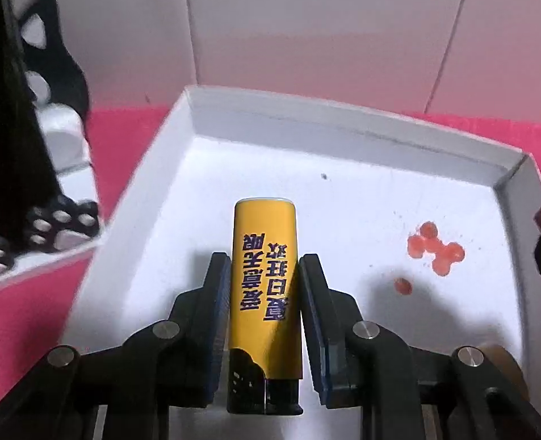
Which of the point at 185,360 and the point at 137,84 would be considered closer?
the point at 185,360

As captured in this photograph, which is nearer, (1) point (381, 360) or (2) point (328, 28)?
(1) point (381, 360)

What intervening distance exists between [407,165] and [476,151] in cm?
5.2

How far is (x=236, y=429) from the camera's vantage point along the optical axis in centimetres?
14.5

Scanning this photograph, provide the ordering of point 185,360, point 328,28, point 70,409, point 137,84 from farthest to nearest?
1. point 137,84
2. point 328,28
3. point 185,360
4. point 70,409

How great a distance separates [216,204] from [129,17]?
0.142 metres

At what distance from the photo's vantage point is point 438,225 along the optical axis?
0.212m

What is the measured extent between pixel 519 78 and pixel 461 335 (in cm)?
23.5

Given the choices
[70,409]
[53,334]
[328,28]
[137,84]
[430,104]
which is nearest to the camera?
[70,409]

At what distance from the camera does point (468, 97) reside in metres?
0.261

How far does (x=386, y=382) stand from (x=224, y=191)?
0.565 feet

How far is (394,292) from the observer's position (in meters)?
0.187

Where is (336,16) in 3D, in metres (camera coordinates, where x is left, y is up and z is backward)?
(-0.046, 0.136, -0.205)

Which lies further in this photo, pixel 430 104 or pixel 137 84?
pixel 430 104

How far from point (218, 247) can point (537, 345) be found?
20.6 cm

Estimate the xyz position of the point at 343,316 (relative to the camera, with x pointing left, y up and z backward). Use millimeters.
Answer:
(-19, -26, -89)

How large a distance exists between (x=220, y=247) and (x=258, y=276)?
0.087m

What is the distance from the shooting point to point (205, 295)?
0.096m

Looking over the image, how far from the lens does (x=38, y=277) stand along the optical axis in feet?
0.581

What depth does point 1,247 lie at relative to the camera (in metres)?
0.150

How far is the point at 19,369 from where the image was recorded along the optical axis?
147mm

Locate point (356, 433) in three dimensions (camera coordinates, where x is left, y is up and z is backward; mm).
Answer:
(-42, -105, -145)

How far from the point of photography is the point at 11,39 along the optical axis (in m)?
0.130
